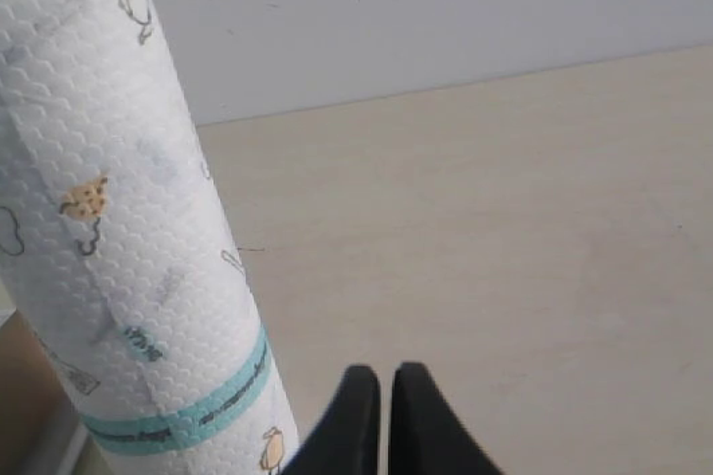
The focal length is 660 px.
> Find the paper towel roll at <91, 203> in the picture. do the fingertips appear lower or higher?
lower
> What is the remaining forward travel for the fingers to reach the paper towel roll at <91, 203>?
99 millimeters
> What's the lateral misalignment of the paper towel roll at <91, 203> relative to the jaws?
92 millimeters to the left
